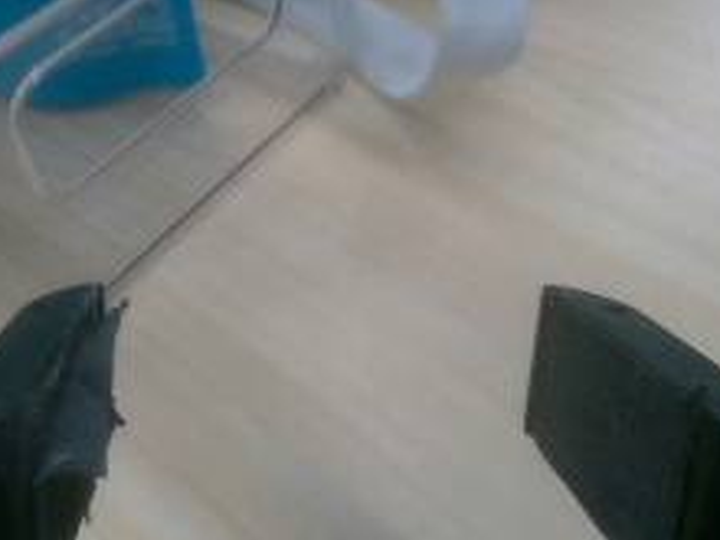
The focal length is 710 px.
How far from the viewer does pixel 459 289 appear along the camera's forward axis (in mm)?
186

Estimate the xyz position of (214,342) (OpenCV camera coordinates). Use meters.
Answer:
(-0.037, 0.018, 0.175)

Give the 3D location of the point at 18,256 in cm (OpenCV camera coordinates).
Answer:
(-9.7, -0.4, 19.1)

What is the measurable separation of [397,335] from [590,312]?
87mm

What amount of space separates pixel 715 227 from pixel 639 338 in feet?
0.420

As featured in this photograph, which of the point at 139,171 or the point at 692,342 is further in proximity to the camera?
the point at 139,171

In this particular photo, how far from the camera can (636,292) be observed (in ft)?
0.609

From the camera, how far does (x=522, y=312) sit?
18.2 centimetres

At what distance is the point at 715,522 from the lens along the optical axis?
74mm

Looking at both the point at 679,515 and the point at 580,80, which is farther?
the point at 580,80

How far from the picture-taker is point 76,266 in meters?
0.189

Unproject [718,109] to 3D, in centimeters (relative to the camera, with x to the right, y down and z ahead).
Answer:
(10.3, -4.7, 22.6)

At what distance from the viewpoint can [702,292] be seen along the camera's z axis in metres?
0.186

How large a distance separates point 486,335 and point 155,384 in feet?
0.265

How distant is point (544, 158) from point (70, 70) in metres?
0.146

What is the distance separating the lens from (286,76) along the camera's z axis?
0.781ft

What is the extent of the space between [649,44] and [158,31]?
15.7cm

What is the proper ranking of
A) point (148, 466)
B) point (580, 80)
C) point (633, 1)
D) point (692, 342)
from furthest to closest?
point (633, 1) > point (580, 80) > point (692, 342) > point (148, 466)

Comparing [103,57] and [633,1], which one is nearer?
[103,57]

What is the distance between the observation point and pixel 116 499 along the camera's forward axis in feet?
0.492

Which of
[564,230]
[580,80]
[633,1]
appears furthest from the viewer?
[633,1]

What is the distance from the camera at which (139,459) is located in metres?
0.156
